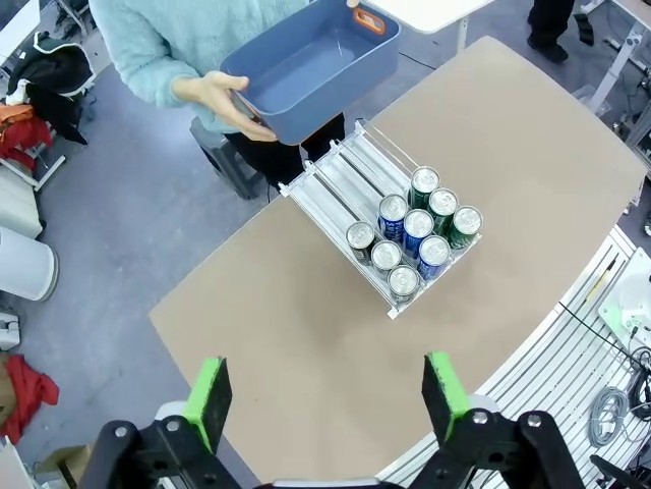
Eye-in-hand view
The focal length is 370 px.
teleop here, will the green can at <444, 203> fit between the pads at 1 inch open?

No

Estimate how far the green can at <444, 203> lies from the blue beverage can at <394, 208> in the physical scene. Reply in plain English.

Best guess: 3.5 inches.

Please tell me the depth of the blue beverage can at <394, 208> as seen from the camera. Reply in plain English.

Roughly 24.6 inches.

